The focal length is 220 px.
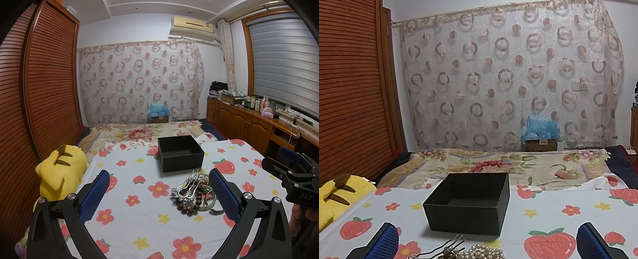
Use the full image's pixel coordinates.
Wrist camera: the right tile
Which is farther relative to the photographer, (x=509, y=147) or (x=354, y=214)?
(x=509, y=147)

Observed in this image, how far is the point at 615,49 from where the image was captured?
1.80 m

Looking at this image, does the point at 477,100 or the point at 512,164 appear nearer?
the point at 512,164

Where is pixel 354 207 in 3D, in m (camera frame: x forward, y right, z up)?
(0.467, -0.317, -0.184)

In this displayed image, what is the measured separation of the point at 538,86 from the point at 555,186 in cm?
132.6

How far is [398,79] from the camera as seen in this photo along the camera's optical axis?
7.822ft

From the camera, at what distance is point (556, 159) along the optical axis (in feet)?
4.37

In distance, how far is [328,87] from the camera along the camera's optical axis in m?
0.92

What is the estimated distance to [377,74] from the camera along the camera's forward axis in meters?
1.34

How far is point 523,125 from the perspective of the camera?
2.23m

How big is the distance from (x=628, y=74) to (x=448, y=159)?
6.366 feet

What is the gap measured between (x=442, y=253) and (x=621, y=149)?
145.6cm

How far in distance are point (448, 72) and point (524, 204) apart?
2.06 metres

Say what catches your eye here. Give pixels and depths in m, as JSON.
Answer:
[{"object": "silver hairpin", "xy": [432, 254], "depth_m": 0.294}, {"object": "floral quilt", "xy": [500, 167], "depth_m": 1.343}]

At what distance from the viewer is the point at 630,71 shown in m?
1.81

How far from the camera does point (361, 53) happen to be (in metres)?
1.17

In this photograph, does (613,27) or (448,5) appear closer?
(613,27)

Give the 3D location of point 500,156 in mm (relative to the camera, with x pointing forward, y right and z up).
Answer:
(1496, 149, -182)
